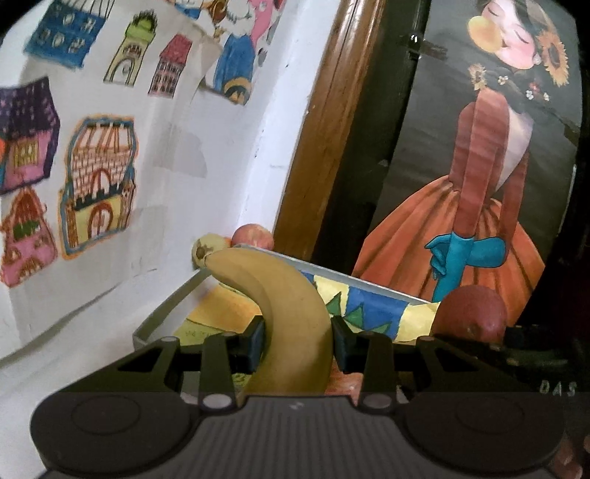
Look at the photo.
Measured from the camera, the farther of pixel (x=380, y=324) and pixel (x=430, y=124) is pixel (x=430, y=124).
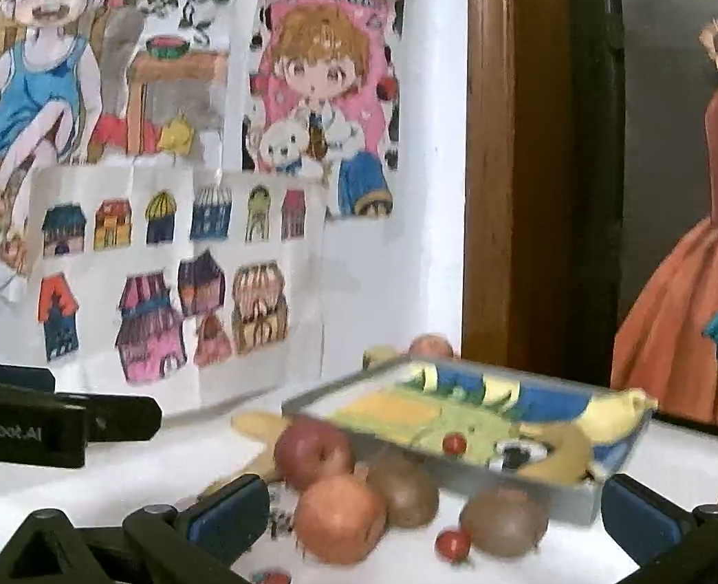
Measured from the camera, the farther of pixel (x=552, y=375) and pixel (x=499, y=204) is pixel (x=552, y=375).
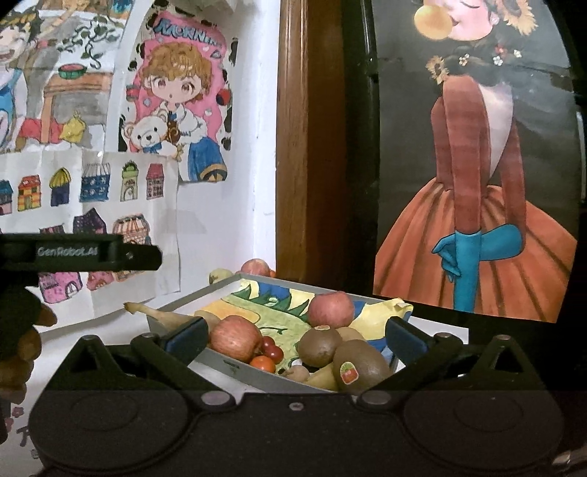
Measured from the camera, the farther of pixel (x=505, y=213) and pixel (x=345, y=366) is pixel (x=505, y=213).
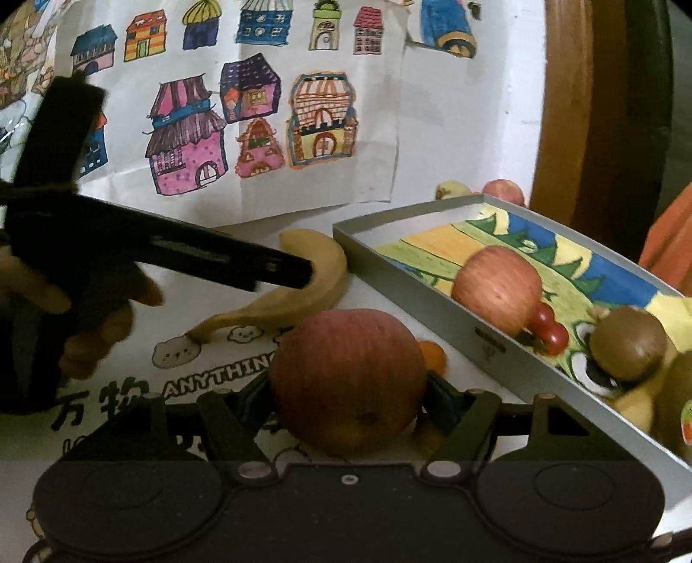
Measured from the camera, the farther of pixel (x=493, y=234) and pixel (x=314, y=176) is pixel (x=493, y=234).
